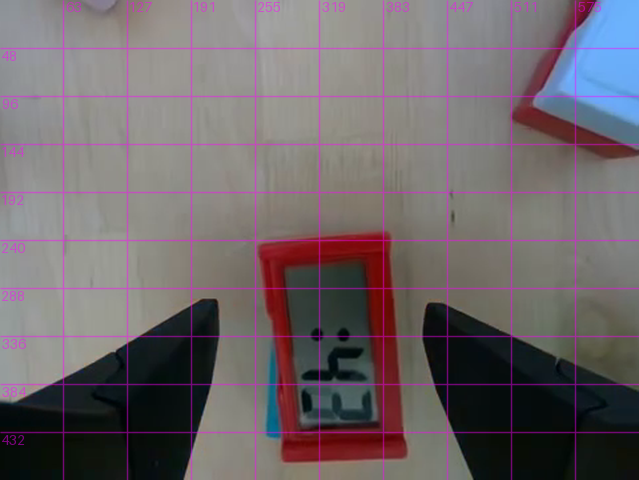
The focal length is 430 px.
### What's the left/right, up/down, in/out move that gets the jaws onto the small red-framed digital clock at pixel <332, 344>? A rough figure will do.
4 millimetres to the right / 11 millimetres down / 5 millimetres forward

